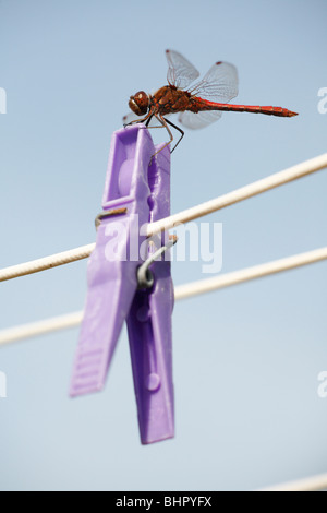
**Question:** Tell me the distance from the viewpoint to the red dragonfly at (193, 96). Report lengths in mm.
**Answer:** 200

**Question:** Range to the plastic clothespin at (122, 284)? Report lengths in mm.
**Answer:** 134

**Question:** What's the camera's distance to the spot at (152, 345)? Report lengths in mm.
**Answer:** 140

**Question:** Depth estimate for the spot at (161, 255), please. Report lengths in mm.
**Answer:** 146

